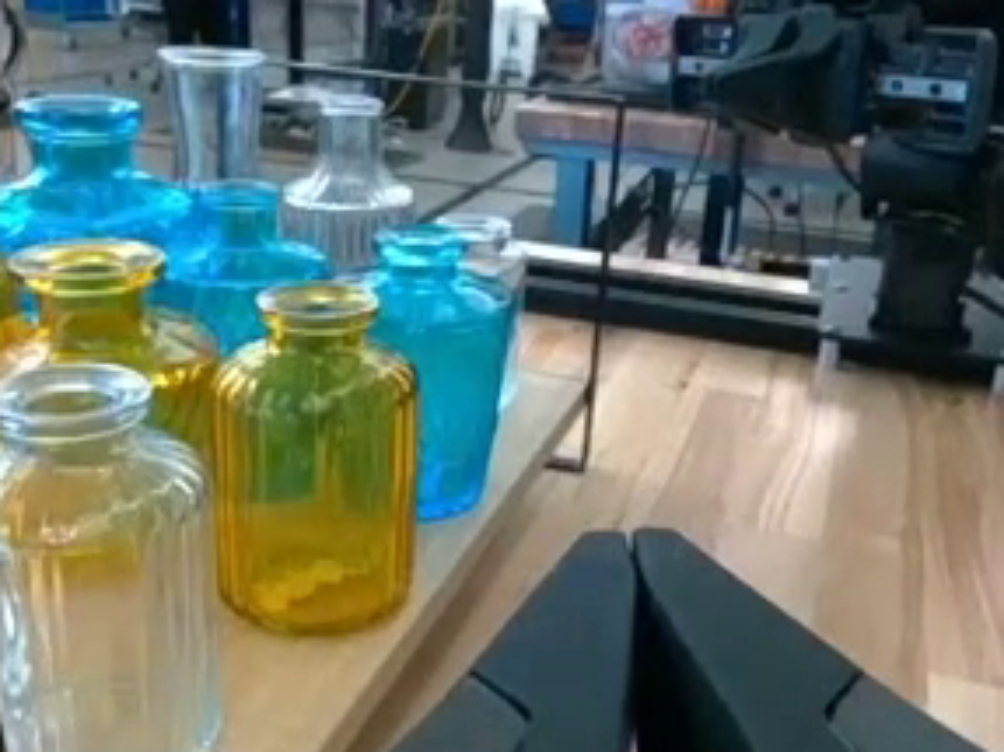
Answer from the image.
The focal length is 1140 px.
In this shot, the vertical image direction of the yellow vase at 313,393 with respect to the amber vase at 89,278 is down.
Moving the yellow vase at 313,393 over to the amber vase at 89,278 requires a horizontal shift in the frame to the left.
